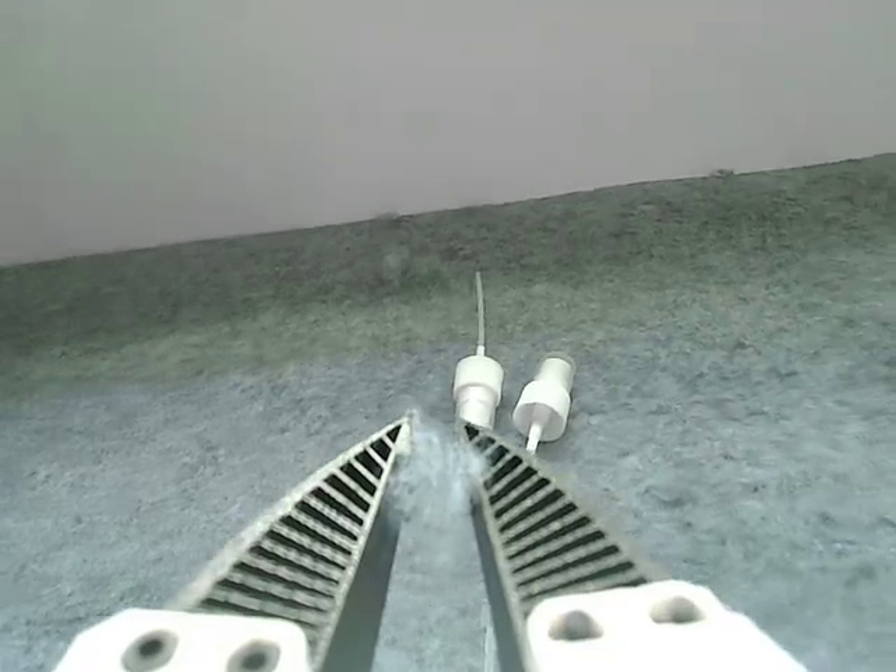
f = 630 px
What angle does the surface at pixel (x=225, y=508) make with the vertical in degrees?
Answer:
90°
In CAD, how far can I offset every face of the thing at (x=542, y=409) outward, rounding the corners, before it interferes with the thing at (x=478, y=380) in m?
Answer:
0.009 m
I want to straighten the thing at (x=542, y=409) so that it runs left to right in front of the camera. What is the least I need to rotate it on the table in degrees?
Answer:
61°
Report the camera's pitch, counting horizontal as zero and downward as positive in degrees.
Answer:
38°
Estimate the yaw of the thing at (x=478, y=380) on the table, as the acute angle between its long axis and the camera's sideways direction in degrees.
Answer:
84°
